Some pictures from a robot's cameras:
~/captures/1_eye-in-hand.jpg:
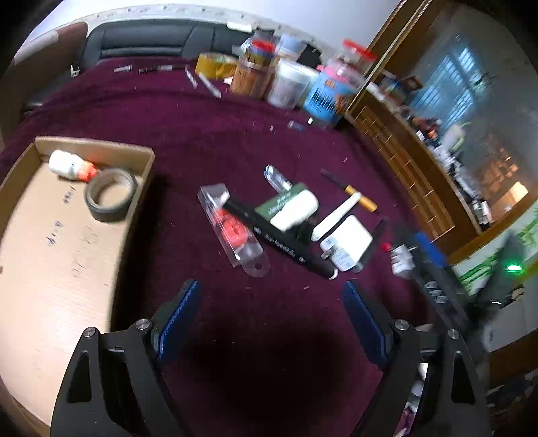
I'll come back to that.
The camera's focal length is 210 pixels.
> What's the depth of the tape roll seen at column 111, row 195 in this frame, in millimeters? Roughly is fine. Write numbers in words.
one hundred sixty-one millimetres
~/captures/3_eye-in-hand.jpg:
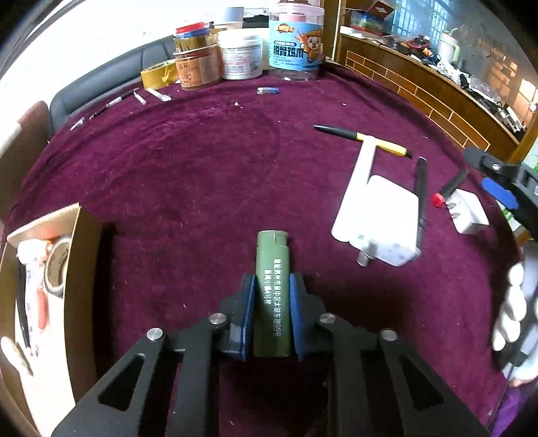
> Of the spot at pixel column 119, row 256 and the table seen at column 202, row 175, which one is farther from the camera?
the table seen at column 202, row 175
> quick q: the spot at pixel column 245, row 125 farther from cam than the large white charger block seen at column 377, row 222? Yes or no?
yes
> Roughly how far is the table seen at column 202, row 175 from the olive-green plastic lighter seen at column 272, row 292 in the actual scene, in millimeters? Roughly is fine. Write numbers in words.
one hundred twenty-four millimetres
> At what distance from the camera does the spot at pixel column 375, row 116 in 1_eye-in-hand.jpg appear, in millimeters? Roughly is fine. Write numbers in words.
one thousand twenty-one millimetres
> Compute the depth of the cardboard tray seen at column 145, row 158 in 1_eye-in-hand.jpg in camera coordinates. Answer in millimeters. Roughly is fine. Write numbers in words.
one hundred seventy millimetres
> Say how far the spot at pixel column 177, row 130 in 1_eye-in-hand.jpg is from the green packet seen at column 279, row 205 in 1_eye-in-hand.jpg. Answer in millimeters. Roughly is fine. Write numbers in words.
one hundred eighty-two millimetres
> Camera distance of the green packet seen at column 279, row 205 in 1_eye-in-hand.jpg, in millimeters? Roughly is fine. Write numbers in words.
two hundred twenty millimetres
